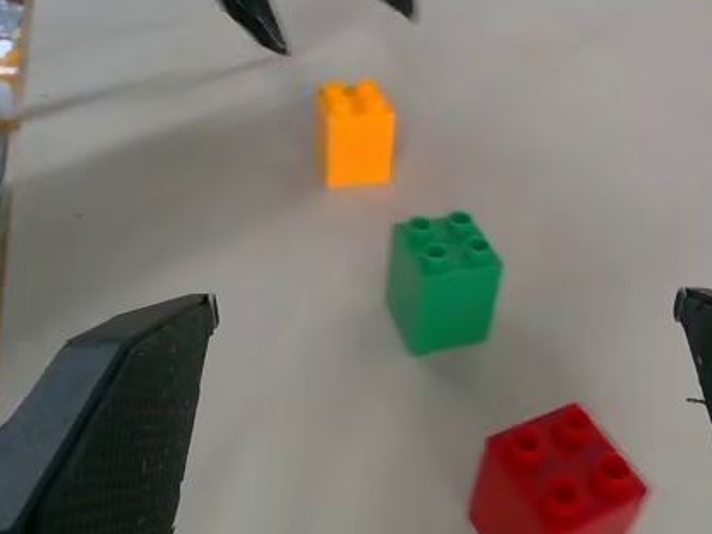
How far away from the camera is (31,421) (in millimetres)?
68

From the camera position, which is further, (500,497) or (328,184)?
(328,184)

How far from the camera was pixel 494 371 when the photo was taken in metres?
0.239

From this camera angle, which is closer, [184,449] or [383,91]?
[184,449]

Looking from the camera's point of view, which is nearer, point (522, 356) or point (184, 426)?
point (184, 426)

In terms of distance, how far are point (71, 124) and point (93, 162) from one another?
0.041 metres

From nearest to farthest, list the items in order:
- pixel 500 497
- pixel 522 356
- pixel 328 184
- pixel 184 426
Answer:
pixel 184 426, pixel 500 497, pixel 522 356, pixel 328 184

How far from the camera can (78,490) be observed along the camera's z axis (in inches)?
2.55

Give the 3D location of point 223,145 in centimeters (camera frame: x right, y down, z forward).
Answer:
(-6.6, -6.2, 35.0)

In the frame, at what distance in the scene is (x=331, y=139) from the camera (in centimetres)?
31.2

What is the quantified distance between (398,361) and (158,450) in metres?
0.165

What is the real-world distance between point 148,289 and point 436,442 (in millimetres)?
127

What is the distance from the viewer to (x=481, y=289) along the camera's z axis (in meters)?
0.237

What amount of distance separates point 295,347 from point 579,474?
11.1 cm

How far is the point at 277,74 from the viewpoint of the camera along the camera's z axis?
412 millimetres

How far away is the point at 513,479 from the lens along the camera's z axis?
0.170m

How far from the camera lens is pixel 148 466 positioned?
0.260 feet

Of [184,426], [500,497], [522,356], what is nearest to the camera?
[184,426]

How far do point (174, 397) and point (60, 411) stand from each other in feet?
0.069

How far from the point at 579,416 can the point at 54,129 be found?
29.8cm

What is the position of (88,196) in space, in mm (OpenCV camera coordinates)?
(-119, -32, 314)

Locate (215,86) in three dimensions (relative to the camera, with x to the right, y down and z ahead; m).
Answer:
(-0.081, -0.105, 0.400)

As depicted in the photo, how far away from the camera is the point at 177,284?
270 mm
